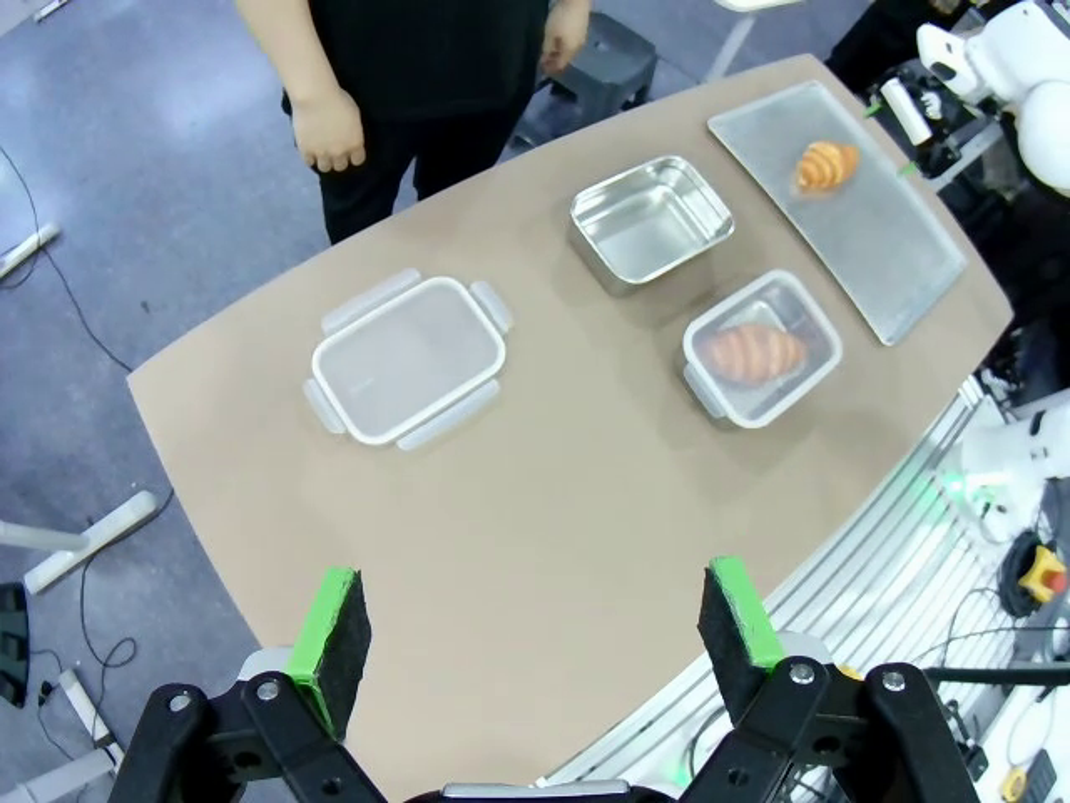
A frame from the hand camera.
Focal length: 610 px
I'd like to know which is nearer the camera: the open steel airtight container or the white plastic lid. Reply in plain English.
Answer:
That would be the white plastic lid.
Give me the longest visible dimension of the white plastic lid. (in inches) Reply in plain English.
Answer:
7.3 in.
